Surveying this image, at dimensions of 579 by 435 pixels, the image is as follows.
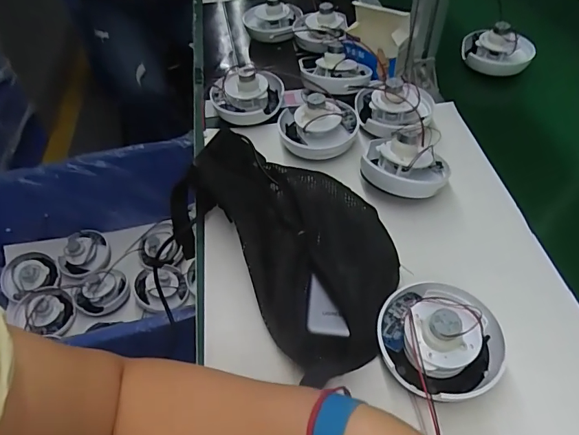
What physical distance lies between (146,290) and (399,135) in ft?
1.914

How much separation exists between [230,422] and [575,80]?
82.6 cm

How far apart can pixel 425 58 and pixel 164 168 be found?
499 mm

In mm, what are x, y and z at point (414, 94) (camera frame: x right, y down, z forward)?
(164, -162, 567)

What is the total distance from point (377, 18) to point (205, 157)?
1.186ft

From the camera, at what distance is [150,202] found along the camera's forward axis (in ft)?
2.962

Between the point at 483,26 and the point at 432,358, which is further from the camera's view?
the point at 483,26

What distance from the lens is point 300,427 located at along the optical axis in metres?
0.280

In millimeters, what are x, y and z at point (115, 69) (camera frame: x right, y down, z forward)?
(-455, -387, 1130)

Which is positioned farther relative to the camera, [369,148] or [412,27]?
[412,27]

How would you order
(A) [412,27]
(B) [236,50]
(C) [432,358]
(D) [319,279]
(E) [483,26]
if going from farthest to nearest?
(B) [236,50] > (E) [483,26] > (A) [412,27] > (D) [319,279] > (C) [432,358]

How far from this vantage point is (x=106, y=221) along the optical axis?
36.22 inches

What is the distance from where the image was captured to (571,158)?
0.838 metres

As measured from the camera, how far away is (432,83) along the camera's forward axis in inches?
25.79

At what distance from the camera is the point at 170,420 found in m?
0.313

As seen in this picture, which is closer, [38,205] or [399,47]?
[399,47]

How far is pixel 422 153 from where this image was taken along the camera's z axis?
47.7 cm

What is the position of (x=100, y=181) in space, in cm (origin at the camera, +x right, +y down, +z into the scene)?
(-35.8, -6.8, 81.6)

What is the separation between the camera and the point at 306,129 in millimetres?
542

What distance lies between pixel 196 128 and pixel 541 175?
689 mm

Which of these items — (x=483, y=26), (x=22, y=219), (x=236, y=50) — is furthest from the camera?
(x=22, y=219)

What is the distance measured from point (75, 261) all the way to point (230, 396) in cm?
68.8

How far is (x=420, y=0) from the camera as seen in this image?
56.7 cm
